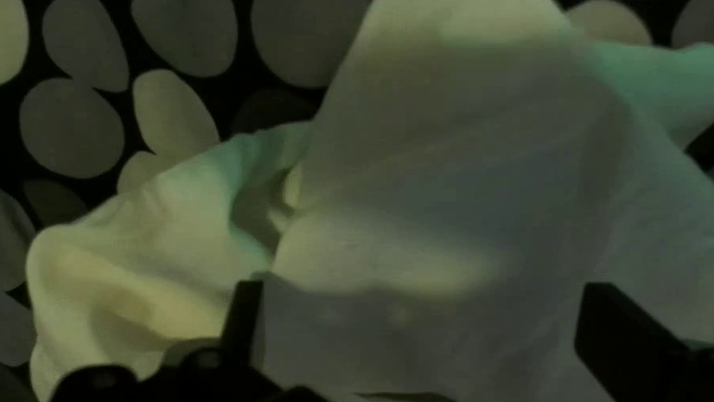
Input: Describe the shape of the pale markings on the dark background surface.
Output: They are rounded, mostly oval spots.
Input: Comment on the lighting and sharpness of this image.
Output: The image is dim and blurry, with uneven light and a greenish-yellow tint.
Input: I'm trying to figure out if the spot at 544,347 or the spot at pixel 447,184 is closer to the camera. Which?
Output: The spot at pixel 447,184
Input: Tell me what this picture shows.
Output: A crumpled pale cloth lies over a dark surface patterned with light oval spots, with dark gripper parts visible along the bottom edge.
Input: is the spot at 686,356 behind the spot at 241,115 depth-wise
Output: No
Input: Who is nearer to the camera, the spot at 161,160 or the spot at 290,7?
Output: The spot at 290,7
